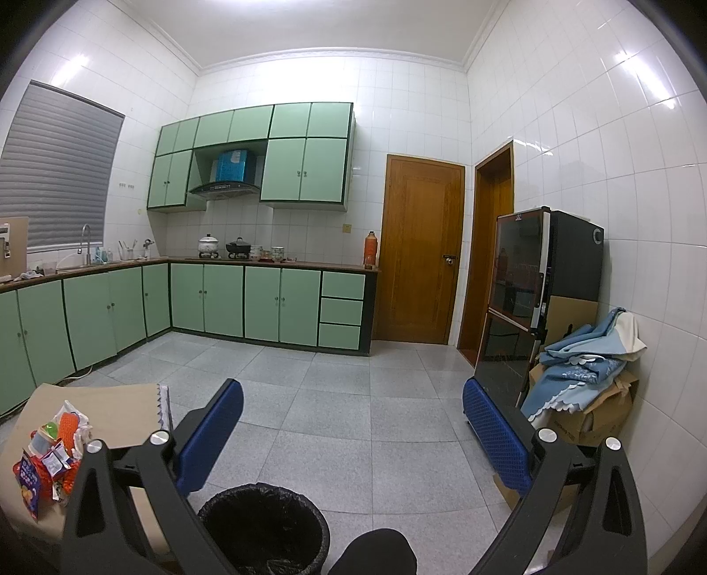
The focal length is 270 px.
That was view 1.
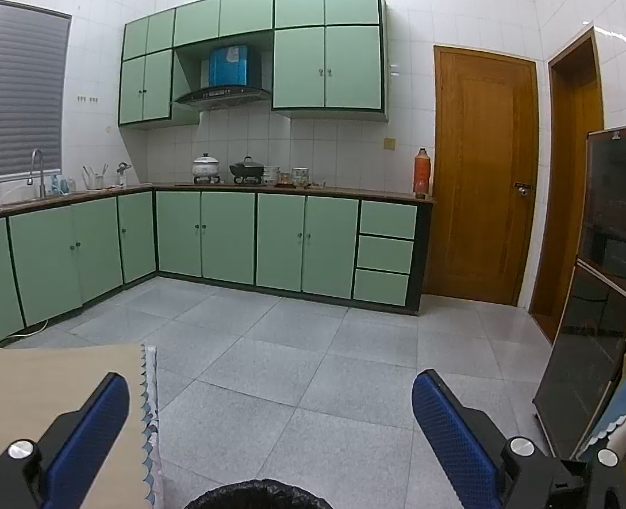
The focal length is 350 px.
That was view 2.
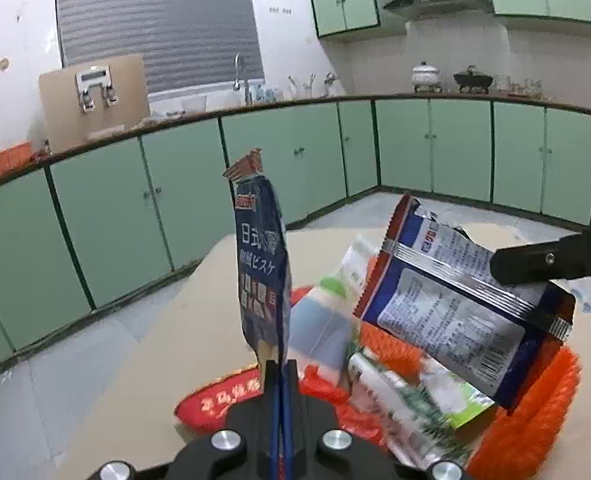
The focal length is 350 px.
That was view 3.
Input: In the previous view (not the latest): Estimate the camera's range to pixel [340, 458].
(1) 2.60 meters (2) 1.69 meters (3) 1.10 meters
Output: (3) 1.10 meters
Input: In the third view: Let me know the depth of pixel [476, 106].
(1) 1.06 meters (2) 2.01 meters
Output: (2) 2.01 meters
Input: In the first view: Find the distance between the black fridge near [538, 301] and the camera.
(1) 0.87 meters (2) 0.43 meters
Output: (1) 0.87 meters
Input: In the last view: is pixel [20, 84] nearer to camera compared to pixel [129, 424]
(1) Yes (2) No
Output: (2) No
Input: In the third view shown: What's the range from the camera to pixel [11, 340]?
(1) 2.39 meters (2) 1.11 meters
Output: (2) 1.11 meters
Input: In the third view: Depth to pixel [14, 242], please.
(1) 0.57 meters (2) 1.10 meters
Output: (2) 1.10 meters
